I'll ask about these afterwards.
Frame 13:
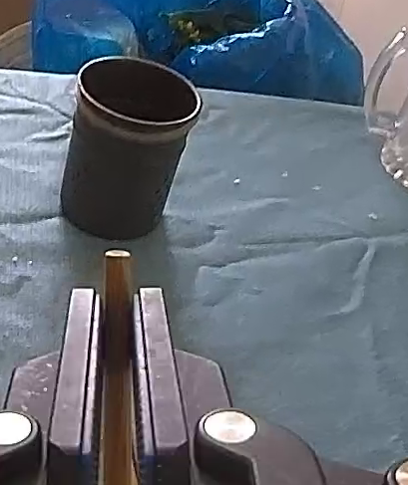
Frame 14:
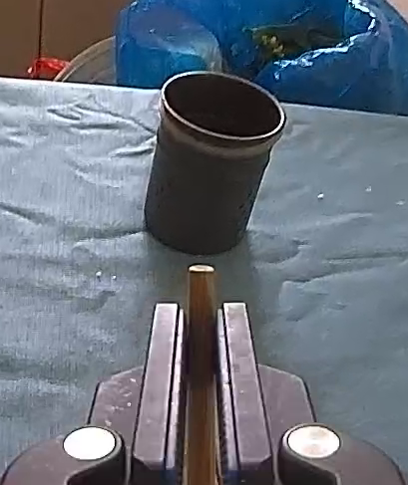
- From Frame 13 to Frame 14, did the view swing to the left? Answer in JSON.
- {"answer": "yes"}
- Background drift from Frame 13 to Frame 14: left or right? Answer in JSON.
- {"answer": "right"}
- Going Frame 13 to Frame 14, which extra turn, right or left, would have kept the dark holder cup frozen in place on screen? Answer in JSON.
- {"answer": "right"}
